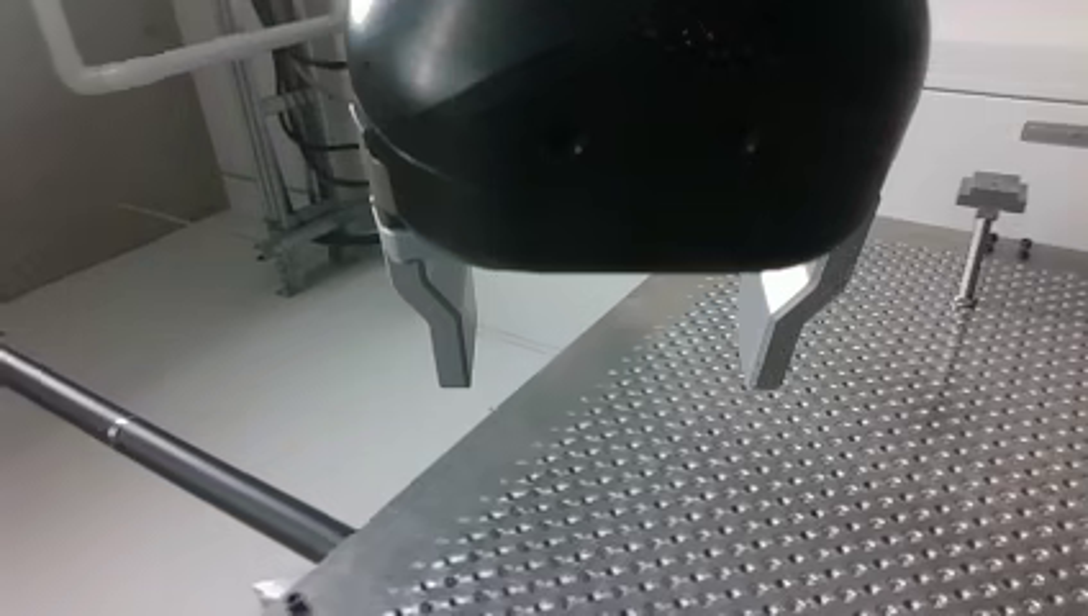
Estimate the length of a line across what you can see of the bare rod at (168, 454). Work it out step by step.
Physical span: about 2.8 cm
Edge pixels: (158, 474), (177, 438)
Span in the image = sqrt((177 - 158)^2 + (474 - 438)^2) = 41 px
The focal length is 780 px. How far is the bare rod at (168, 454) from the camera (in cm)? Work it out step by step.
Depth = focal length * physical span / span in the image = 780 * 2.8 / 41 = 53.3 cm
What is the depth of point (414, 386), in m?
1.816
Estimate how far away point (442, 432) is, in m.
1.665
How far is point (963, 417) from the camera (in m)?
0.525
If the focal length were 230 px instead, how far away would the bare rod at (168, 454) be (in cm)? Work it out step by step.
Depth = focal length * physical span / span in the image = 230 * 2.8 / 41 = 15.7 cm
